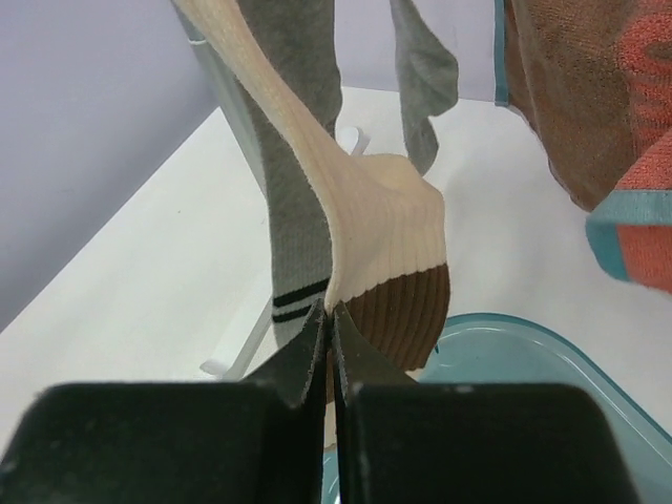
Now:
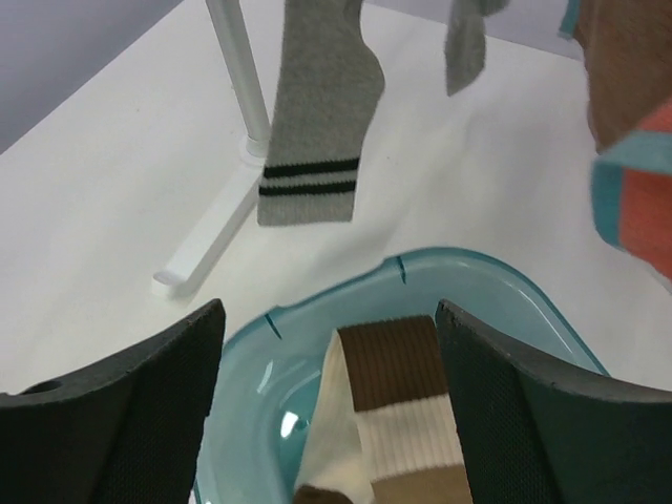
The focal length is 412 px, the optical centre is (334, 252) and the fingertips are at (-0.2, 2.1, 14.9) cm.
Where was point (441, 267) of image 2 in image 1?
[466, 333]
